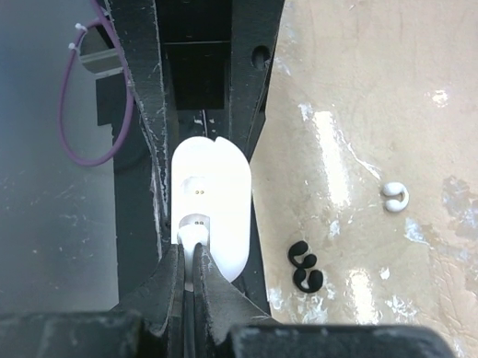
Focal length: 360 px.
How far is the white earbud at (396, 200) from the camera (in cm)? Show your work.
Real size: about 2.7 cm
Edge pixels: (393, 182), (398, 210)
Size in the image = sqrt((398 - 393)^2 + (210 - 182)^2) = 28 px
Distance from the camera = focal length * real size / size in the image = 360 * 2.7 / 28 = 34.7 cm
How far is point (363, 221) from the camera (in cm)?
34.3
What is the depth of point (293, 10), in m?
0.42
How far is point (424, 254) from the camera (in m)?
0.32
